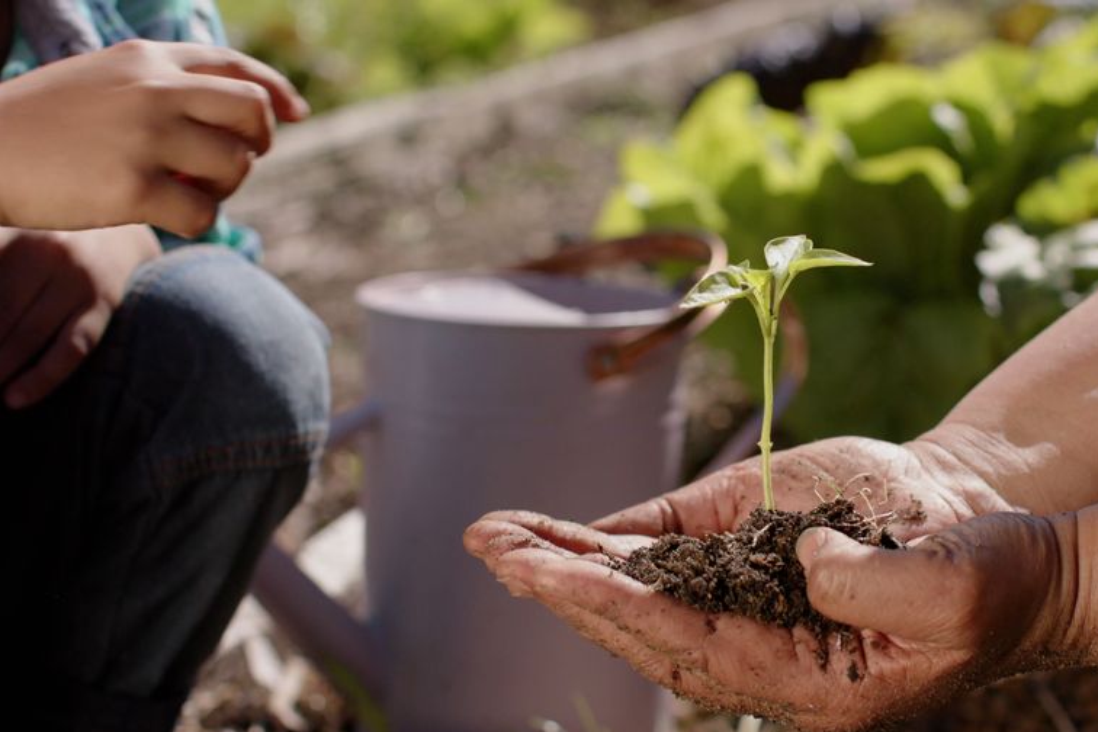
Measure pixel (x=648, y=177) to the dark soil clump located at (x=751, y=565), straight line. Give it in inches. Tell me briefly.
23.3 inches
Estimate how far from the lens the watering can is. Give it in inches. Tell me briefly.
Somewhere near 38.9 inches.
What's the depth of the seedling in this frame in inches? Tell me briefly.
Looks like 29.5 inches.
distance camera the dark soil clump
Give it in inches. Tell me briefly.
28.9 inches, roughly.
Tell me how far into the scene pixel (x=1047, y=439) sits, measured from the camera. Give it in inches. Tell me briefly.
31.6 inches, roughly.
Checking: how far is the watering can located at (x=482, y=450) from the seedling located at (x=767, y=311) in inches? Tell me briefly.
Looks like 10.6 inches.
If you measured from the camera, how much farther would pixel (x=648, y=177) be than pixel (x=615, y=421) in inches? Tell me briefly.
About 11.5 inches further away.
